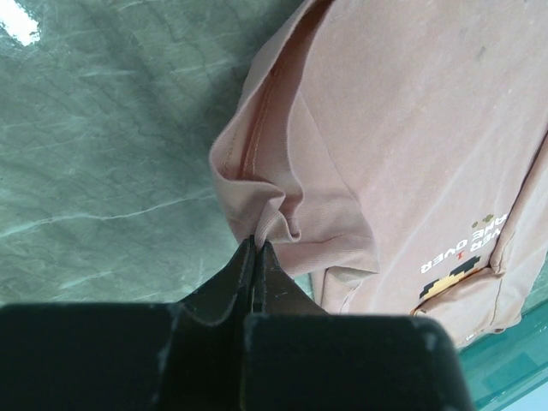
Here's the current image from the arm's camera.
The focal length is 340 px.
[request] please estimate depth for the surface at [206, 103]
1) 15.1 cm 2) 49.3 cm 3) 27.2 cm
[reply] 1) 15.1 cm
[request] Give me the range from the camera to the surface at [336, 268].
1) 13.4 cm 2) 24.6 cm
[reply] 2) 24.6 cm
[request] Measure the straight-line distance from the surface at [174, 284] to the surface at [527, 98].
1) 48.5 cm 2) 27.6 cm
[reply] 2) 27.6 cm
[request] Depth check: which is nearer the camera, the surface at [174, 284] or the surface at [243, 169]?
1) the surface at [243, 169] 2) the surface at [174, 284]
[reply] 1) the surface at [243, 169]
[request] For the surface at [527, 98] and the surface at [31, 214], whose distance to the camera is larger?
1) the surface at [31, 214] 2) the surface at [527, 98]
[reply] 2) the surface at [527, 98]
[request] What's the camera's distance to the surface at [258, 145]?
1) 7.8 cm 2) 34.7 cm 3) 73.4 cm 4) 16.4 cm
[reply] 4) 16.4 cm
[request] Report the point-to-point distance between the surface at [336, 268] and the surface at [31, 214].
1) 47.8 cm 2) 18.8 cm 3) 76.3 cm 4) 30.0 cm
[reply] 2) 18.8 cm
